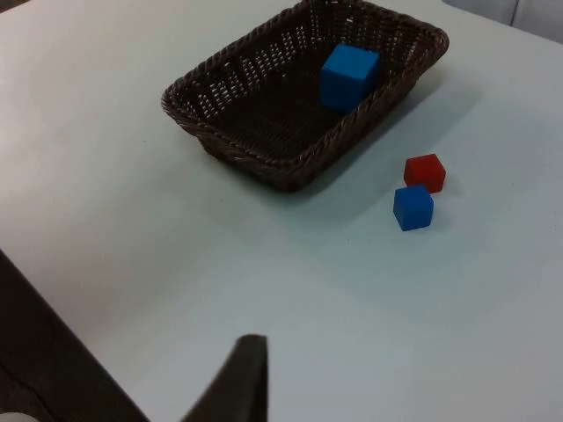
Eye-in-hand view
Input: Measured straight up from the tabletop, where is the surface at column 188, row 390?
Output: 0.0 centimeters
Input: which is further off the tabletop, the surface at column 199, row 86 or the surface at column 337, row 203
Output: the surface at column 199, row 86
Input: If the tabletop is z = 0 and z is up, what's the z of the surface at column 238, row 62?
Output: 5.6 centimeters
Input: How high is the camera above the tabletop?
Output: 38.8 centimeters
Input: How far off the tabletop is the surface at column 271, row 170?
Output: 4.9 centimeters
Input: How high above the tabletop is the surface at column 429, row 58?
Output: 6.3 centimeters
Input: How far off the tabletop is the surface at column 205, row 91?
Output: 4.9 centimeters
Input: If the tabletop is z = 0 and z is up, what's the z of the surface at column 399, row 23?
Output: 6.6 centimeters
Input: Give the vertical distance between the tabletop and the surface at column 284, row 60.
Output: 2.9 centimeters
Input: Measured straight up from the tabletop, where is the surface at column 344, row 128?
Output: 6.4 centimeters
